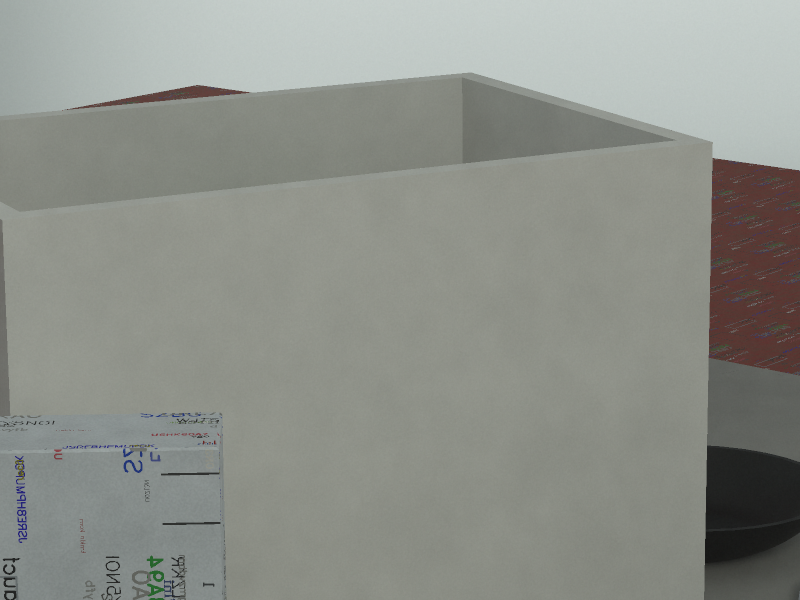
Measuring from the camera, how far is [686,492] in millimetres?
1174

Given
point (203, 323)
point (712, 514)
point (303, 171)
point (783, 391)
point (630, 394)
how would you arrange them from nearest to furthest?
point (203, 323) < point (630, 394) < point (303, 171) < point (712, 514) < point (783, 391)

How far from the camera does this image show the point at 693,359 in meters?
1.162

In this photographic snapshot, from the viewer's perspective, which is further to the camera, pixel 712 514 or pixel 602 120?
pixel 712 514

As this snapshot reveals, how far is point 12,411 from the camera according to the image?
102.7 centimetres

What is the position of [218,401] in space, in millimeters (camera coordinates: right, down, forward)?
(-68, 38, 1064)

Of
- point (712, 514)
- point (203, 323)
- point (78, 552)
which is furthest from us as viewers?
point (712, 514)

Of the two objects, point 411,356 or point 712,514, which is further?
point 712,514

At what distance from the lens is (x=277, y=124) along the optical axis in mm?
1264

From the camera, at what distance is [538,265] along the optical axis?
1.118 m

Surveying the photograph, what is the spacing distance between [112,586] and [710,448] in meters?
0.551

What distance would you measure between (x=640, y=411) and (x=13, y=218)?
0.284 m

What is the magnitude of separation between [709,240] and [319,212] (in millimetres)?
177

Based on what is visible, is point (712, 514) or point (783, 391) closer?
point (712, 514)

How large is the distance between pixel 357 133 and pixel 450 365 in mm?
205

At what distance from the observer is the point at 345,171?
1285 mm

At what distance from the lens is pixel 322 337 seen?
3.541 ft

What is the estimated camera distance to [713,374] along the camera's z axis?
163.3 centimetres

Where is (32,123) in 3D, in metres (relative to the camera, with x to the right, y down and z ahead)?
(-0.156, -0.075, 1.210)

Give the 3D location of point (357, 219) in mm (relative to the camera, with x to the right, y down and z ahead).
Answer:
(-16, -30, 1076)

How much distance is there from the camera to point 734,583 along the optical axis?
1287 mm

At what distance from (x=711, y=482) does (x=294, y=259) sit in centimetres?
39.0

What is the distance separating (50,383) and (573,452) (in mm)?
228
